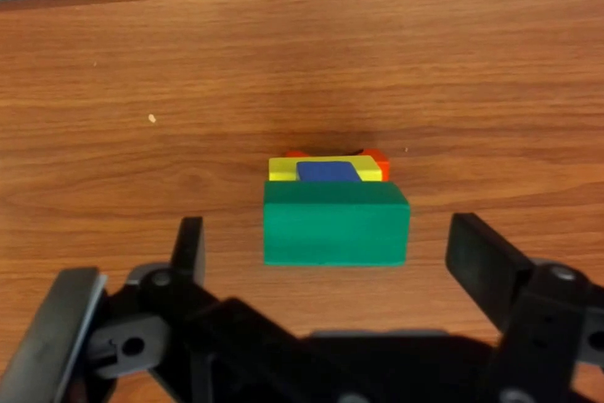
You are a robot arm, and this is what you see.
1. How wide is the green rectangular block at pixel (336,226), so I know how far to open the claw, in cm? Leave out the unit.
3.7
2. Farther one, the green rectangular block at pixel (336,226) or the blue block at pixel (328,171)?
blue block
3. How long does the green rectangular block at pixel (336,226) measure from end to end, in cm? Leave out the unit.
5.9
